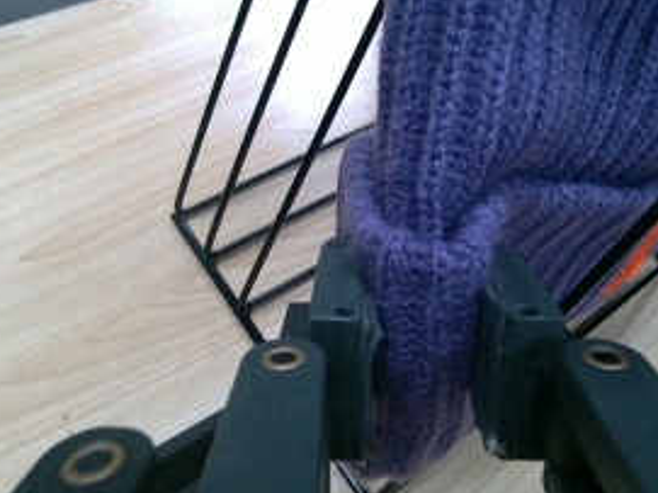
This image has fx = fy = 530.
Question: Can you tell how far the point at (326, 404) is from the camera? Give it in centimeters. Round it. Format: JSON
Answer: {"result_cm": 6}

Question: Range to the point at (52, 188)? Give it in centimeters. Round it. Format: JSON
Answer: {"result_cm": 27}

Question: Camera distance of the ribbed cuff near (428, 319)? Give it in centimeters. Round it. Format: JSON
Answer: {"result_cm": 8}

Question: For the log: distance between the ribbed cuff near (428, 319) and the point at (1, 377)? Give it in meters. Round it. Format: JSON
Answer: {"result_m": 0.20}

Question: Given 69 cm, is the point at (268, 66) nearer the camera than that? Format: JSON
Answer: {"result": true}

